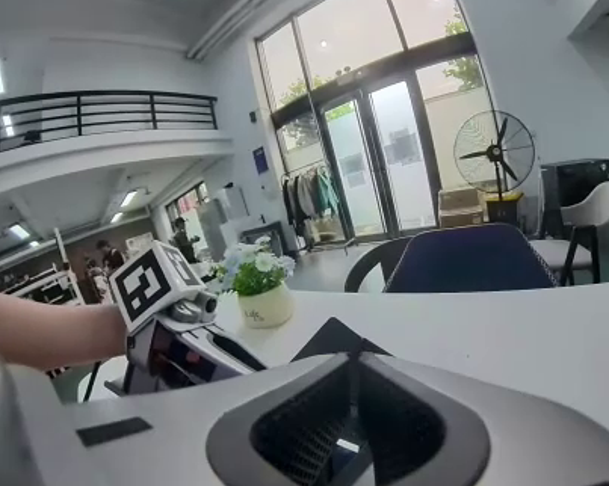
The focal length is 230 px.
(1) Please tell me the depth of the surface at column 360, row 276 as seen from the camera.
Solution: 41.9 in.
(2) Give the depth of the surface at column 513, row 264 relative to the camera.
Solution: 14.4 in.
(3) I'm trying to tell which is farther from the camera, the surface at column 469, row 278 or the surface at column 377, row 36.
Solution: The surface at column 377, row 36.
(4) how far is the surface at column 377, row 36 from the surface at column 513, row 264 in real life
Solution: 150.7 in.
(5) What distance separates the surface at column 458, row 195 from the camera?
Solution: 89.3 in.
